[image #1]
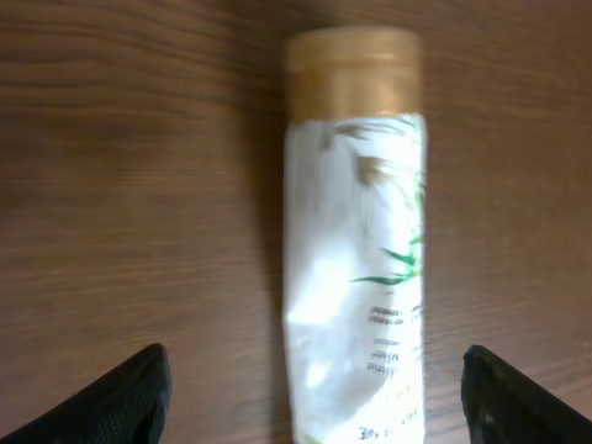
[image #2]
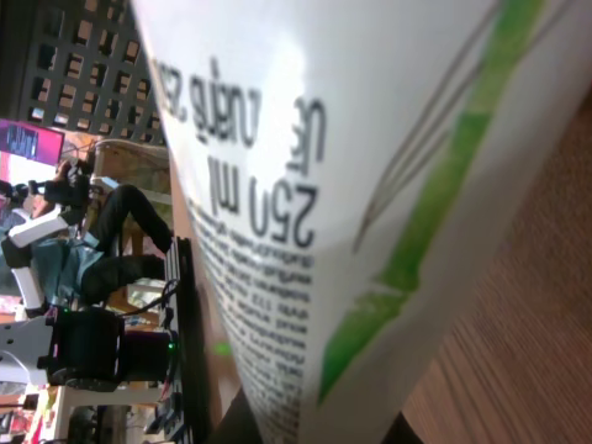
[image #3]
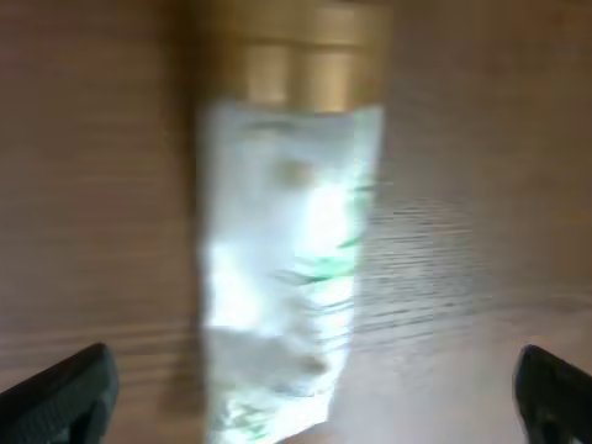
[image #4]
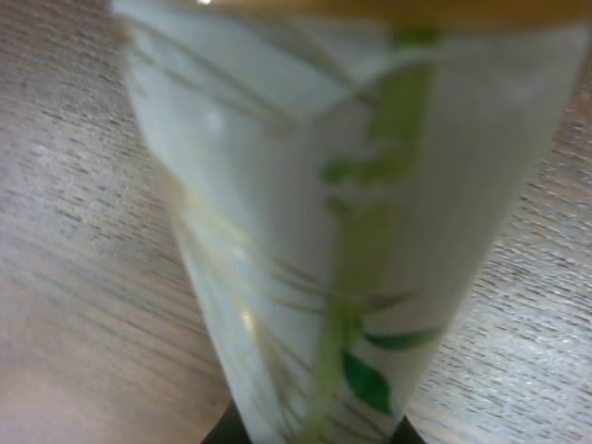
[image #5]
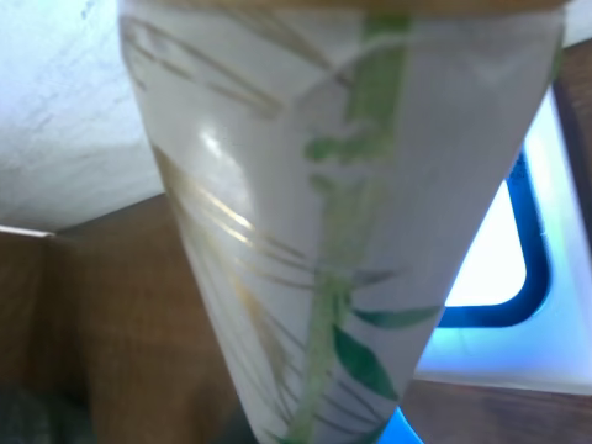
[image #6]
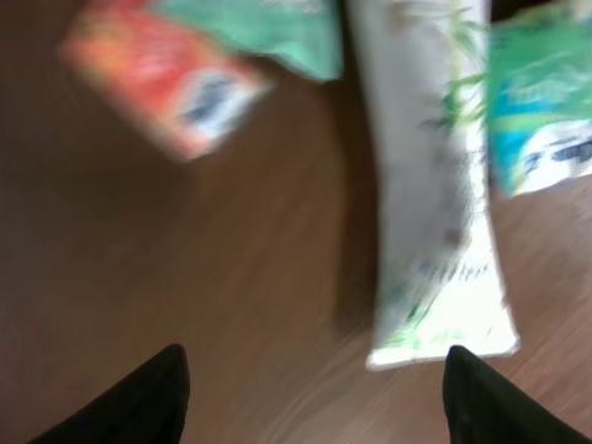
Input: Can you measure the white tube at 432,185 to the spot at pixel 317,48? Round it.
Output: around 3 in
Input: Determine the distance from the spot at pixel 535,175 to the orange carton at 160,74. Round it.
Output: around 7 in
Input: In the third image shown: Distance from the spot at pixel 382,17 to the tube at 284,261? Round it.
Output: around 4 in
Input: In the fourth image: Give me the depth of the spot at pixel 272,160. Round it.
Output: around 3 in
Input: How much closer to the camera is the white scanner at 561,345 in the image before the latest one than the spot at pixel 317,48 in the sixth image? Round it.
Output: 2 in
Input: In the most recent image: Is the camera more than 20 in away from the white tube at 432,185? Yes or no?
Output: no
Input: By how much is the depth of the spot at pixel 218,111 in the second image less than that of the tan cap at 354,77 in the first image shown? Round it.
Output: 4 in
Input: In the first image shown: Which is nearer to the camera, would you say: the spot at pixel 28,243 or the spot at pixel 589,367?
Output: the spot at pixel 28,243
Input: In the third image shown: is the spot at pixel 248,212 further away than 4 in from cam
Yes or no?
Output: yes
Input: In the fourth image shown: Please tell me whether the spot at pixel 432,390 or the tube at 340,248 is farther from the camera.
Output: the spot at pixel 432,390
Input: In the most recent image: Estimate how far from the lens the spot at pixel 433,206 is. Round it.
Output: around 8 in
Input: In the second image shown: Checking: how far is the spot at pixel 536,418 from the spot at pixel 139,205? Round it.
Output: around 93 in
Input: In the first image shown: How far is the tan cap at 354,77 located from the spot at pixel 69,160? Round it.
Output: around 4 in
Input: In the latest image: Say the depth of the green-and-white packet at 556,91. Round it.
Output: around 6 in
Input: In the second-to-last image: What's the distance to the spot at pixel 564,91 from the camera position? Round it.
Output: around 6 in
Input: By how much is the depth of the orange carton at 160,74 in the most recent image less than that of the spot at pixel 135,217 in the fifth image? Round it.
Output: 11 in
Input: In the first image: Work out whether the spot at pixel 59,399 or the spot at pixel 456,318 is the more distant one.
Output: the spot at pixel 456,318
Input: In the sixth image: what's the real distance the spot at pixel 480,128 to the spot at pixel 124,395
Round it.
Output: around 6 in
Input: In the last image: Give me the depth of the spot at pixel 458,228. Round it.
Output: around 7 in
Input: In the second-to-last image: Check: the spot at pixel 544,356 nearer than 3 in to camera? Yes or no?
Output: no
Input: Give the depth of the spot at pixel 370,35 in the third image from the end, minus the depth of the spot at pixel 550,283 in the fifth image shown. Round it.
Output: -3 in
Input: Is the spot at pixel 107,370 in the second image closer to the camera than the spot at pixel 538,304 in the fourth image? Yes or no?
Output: no
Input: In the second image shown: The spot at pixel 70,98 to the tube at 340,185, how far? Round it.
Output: around 19 in
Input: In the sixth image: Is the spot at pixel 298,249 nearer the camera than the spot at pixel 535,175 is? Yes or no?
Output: no
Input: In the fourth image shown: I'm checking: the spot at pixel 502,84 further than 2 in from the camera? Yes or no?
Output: yes
